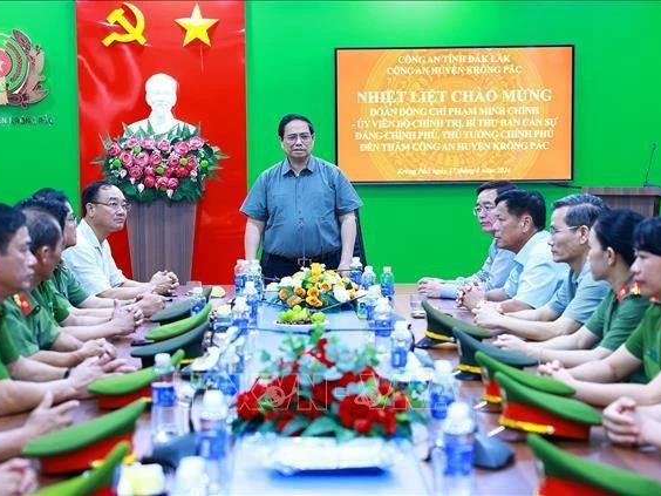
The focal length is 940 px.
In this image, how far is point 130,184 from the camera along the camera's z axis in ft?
20.3

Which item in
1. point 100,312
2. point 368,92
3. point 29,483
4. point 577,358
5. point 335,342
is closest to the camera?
point 29,483

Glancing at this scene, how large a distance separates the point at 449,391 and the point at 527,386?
0.19 metres

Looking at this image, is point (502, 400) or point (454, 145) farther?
point (454, 145)

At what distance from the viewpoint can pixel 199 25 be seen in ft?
22.9

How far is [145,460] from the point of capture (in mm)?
1932

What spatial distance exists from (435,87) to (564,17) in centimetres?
110

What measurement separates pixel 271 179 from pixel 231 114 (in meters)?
1.93

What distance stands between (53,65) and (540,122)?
12.0ft

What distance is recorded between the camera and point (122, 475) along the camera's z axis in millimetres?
1742

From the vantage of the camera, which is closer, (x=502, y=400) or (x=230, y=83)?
(x=502, y=400)

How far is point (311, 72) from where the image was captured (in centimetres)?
706

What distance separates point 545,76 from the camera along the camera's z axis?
22.9ft

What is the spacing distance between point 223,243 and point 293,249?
2.11 meters

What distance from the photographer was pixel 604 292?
3.48m

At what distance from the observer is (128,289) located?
15.1ft

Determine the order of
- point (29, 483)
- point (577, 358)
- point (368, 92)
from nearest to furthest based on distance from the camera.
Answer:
point (29, 483)
point (577, 358)
point (368, 92)

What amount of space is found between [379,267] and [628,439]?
5229mm

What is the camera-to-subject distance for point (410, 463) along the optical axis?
6.45 feet

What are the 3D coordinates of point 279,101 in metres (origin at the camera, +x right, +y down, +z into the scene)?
(-0.39, -1.11, 7.09)

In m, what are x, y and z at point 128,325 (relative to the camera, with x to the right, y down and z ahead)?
(-0.75, 0.29, 3.48)

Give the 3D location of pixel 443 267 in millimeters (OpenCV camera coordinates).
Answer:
(872, 154, 7248)

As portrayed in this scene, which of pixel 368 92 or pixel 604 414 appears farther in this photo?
pixel 368 92
